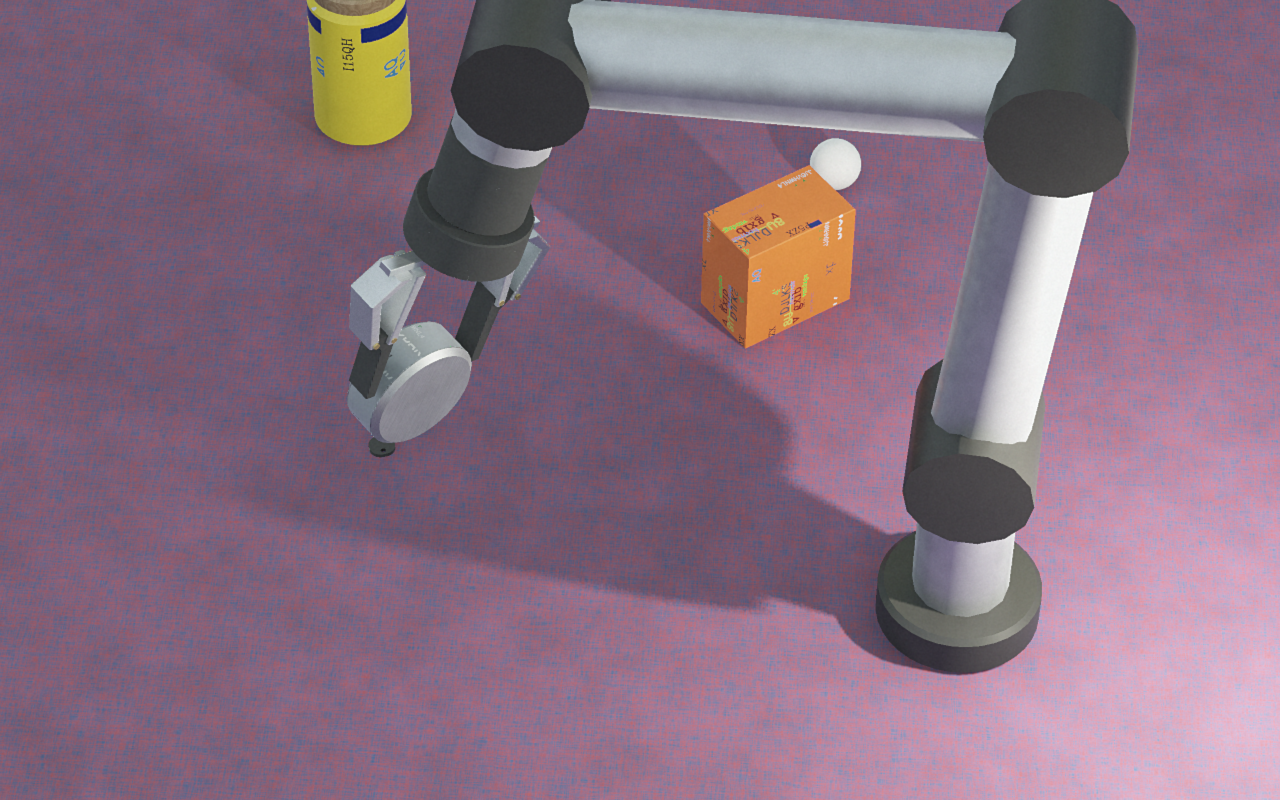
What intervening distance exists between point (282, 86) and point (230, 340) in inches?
11.31

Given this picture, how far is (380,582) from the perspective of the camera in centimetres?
264.3

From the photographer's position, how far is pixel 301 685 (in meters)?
2.578

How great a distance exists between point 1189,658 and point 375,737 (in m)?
0.564

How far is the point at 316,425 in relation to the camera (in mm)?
2748

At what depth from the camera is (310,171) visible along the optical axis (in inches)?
115.66

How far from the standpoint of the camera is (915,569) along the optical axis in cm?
258.7

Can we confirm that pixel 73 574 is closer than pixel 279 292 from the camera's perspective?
Yes

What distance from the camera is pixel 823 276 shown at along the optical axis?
110.49 inches

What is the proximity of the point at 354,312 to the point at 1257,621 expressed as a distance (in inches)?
26.66

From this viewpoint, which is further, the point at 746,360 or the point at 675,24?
the point at 746,360

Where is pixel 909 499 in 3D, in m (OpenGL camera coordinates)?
(0.178, -0.066, -2.483)

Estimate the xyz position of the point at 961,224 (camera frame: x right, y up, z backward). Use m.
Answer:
(0.248, 0.136, -2.903)

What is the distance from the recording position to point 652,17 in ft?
7.588

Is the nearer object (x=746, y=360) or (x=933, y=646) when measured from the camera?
(x=933, y=646)

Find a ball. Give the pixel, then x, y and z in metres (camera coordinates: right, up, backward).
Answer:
(836,162), at (0.152, 0.183, -2.900)

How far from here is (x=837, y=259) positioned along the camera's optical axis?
9.197 ft

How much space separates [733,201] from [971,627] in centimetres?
39.9
